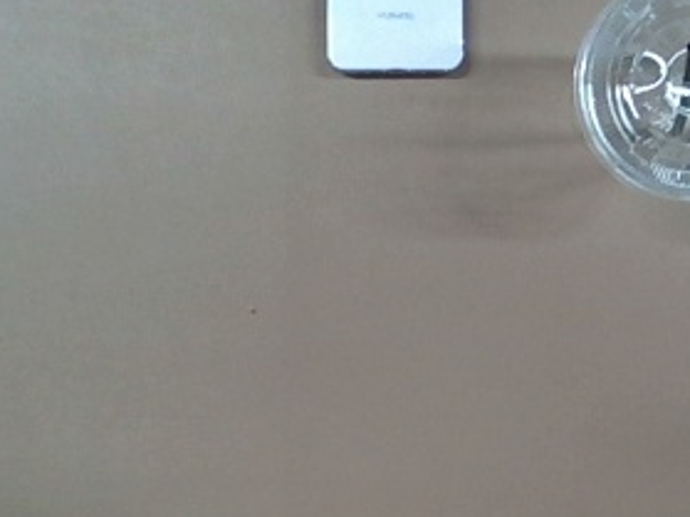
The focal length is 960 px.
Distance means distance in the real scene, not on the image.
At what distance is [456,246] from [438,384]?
3.27 inches

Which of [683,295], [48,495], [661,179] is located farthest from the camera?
[48,495]

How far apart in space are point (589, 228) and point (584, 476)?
0.15 metres

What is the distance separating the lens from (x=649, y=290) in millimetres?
551

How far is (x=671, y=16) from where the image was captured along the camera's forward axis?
1.309ft

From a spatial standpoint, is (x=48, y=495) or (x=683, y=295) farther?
(x=48, y=495)

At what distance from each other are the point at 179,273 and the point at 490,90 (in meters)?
0.21

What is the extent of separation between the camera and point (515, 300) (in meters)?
0.56

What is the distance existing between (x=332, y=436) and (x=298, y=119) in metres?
0.19

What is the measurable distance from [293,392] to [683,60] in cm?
29.6

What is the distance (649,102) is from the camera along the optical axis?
0.41 m

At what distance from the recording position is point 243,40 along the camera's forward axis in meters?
0.56

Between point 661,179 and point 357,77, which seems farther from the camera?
point 357,77

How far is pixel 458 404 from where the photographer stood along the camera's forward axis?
0.57 m

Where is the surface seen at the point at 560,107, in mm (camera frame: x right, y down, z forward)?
(124, -85, 550)

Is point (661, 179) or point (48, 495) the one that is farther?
point (48, 495)

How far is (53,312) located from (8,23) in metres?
0.16

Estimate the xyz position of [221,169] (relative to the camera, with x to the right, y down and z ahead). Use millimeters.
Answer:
(-69, -50, 571)

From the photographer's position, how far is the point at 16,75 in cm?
58.0

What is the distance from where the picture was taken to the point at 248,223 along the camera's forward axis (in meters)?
0.57

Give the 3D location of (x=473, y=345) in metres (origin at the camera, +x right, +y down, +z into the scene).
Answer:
(0.077, 0.052, 0.564)

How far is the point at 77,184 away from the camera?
580 mm

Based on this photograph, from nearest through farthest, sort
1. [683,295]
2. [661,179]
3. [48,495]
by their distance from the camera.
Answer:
[661,179]
[683,295]
[48,495]
